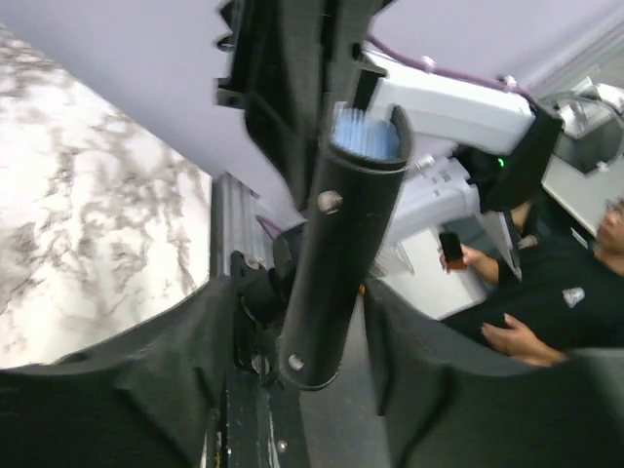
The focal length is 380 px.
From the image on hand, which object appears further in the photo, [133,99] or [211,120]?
[211,120]

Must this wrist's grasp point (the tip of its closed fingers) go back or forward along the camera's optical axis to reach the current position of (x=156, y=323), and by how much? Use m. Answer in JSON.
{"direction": "back", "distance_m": 0.054}

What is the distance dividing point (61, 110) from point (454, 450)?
0.577m

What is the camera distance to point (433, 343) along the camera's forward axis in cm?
8.1

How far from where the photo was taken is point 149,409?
7.3cm

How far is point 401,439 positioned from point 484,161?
407mm

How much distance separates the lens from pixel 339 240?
0.415ft

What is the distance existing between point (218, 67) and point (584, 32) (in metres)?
0.633

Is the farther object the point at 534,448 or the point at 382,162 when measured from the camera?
the point at 382,162

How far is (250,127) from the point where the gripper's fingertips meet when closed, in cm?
11.4

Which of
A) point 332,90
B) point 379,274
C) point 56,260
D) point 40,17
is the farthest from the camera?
point 379,274

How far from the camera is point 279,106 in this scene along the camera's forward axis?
0.676 ft

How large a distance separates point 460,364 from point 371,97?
28.8cm

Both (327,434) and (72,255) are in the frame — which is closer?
(72,255)

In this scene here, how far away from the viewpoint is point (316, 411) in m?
0.520

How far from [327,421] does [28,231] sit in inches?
16.61

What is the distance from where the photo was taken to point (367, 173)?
0.373 feet

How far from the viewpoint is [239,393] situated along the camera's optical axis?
1.422 ft

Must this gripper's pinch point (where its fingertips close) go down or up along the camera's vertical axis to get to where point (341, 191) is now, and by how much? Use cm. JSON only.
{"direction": "up", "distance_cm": 3.3}

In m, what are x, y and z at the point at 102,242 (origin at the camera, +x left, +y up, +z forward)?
(0.229, -0.004, 0.409)

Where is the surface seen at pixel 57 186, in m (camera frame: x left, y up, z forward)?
(0.276, 0.055, 0.404)

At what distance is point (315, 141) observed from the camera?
0.183m

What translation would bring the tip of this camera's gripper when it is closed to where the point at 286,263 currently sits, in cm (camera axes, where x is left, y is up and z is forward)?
(2.9, -1.2, 31.9)

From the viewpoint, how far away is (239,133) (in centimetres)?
68.8

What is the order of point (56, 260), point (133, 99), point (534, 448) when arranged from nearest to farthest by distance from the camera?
point (534, 448) → point (56, 260) → point (133, 99)

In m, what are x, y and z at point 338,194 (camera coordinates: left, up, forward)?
(-0.007, 0.014, 0.119)

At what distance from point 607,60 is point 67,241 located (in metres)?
0.863
